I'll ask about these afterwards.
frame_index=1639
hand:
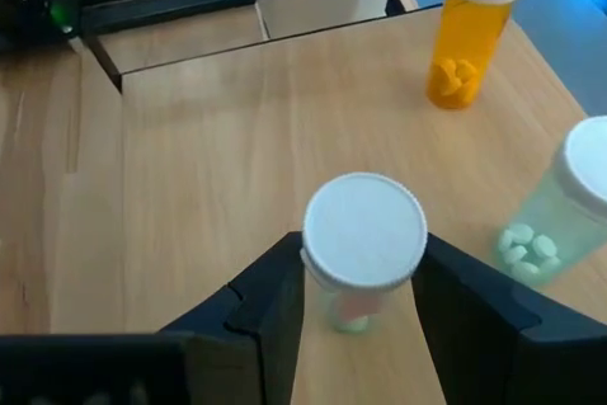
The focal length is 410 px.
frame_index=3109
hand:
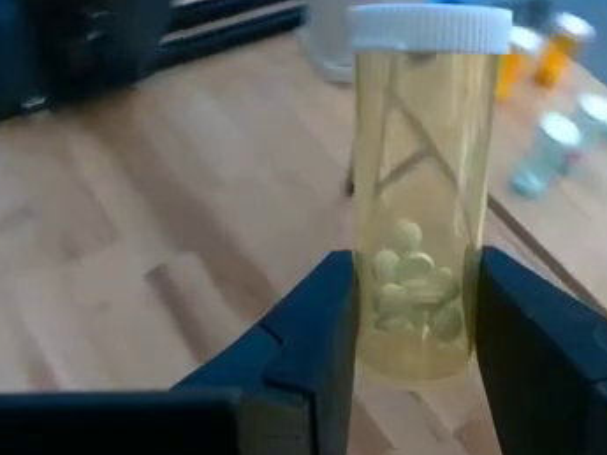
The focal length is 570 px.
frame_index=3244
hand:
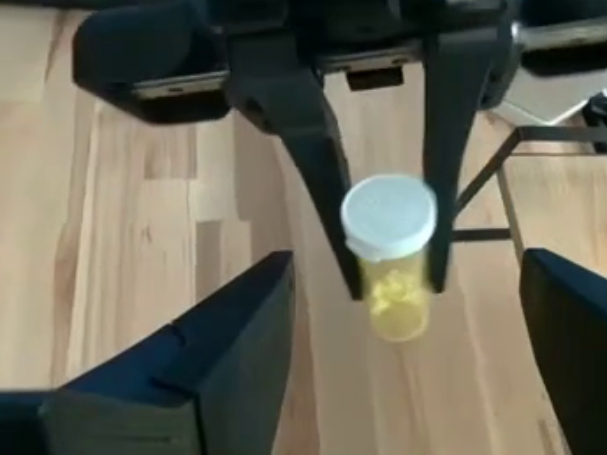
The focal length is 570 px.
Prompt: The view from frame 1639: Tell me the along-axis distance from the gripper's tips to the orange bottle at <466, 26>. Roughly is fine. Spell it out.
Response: two inches

